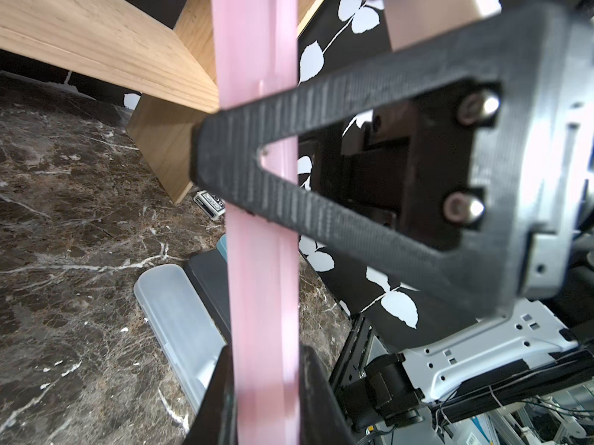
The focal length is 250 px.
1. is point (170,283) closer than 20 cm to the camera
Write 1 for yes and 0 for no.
0
